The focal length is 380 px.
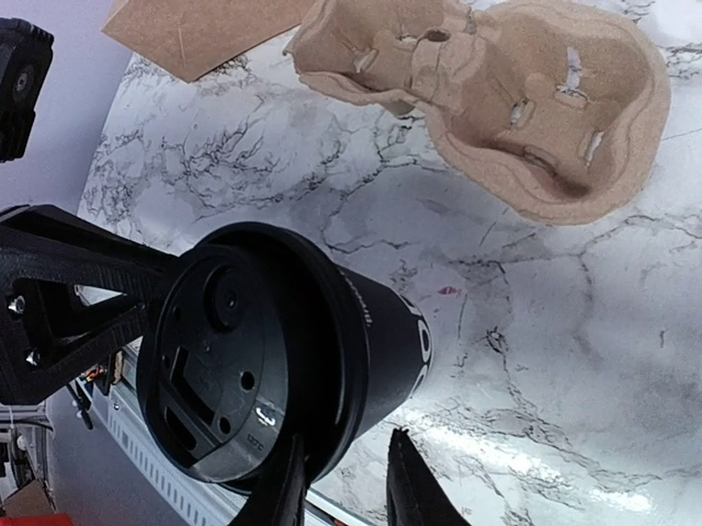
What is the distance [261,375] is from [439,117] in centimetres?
13.3

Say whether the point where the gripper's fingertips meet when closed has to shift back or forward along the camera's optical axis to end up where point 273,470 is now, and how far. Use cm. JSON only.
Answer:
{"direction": "back", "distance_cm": 2.0}

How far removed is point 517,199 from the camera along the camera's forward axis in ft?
0.443

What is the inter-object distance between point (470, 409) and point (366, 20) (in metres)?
0.248

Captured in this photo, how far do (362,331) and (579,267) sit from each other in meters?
0.128

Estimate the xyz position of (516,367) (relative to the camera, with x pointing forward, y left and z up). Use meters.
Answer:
(0.164, -0.084, -0.052)

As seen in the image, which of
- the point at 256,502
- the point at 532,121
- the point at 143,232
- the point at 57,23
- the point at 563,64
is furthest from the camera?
the point at 57,23

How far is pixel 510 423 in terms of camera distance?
0.160 m

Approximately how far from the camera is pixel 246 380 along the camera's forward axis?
0.091 m

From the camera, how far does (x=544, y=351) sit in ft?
0.518

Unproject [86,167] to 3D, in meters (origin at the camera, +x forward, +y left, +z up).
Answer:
(0.529, 0.434, 0.157)

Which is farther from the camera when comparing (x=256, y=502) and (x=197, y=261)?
(x=197, y=261)

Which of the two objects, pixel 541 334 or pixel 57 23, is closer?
pixel 541 334

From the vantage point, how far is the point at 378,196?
8.62 inches

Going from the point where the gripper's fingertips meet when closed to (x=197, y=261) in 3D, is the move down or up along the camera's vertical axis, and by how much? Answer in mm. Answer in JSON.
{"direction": "up", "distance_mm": 51}

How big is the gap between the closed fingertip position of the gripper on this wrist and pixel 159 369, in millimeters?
68

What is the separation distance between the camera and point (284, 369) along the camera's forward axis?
8.1 centimetres

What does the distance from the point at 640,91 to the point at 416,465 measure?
0.156 m

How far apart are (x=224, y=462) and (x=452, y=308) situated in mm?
135

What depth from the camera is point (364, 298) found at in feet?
0.327

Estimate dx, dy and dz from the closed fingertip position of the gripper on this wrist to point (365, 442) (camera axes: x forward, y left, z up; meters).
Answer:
(0.105, -0.012, -0.052)

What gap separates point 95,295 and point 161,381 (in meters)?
0.384

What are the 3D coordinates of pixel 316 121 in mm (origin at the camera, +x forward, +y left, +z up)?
(255, 18, 97)

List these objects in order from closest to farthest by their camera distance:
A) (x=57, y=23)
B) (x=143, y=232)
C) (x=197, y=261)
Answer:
(x=197, y=261), (x=143, y=232), (x=57, y=23)

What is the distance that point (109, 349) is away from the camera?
0.395 ft

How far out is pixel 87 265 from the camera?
10.8 centimetres

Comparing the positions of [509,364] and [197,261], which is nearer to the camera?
[197,261]
